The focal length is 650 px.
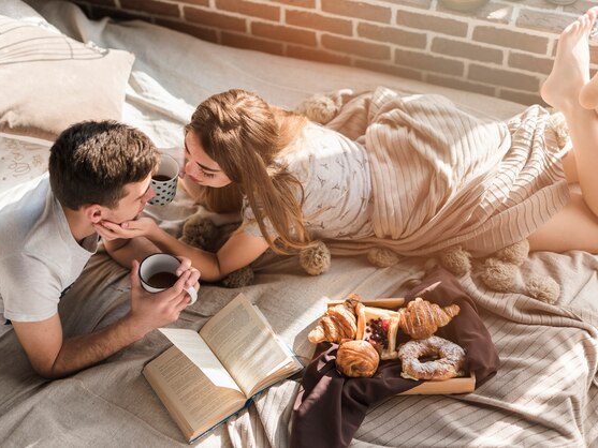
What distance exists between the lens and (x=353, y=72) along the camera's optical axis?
7.88 ft

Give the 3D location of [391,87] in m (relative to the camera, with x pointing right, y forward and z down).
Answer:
(0.33, 2.32, -0.49)

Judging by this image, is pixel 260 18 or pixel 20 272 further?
pixel 260 18

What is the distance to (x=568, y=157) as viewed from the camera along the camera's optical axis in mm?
1917

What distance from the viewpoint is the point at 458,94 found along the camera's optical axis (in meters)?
2.29

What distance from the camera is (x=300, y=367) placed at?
1.65 m

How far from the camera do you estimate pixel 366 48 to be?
2520mm

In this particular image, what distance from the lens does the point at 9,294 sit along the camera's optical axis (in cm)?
144

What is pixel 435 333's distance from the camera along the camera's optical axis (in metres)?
1.73

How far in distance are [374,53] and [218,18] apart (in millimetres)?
645

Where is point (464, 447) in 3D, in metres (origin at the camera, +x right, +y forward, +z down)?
(0.38, 1.48, 0.51)

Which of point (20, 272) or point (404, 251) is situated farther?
point (404, 251)

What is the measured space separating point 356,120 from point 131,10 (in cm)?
121

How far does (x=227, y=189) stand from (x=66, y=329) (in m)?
0.59

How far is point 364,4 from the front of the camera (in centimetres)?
238

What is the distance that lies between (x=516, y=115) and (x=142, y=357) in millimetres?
1444

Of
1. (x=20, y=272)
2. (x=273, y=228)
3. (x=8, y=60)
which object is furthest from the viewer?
(x=8, y=60)

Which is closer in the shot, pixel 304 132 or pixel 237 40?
pixel 304 132

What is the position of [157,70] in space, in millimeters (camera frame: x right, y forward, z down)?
(-525, 2404, -571)

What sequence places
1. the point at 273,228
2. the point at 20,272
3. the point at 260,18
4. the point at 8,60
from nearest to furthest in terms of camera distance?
1. the point at 20,272
2. the point at 273,228
3. the point at 8,60
4. the point at 260,18

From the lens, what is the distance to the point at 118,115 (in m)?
2.07

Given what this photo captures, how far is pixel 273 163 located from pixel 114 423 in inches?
29.2

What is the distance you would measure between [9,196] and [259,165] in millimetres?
616
